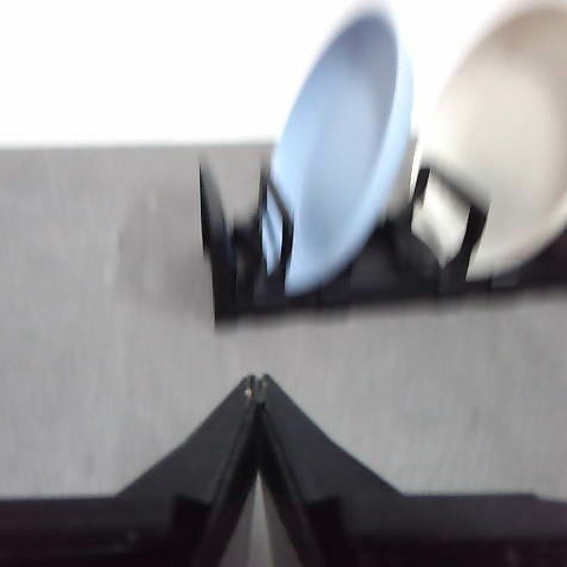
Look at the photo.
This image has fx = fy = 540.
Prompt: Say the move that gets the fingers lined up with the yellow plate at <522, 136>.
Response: right 20.7 cm, then up 3.2 cm

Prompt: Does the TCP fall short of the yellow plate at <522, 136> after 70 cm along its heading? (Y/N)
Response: N

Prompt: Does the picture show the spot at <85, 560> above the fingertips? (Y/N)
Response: N

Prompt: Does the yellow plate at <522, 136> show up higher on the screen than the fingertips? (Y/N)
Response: Y

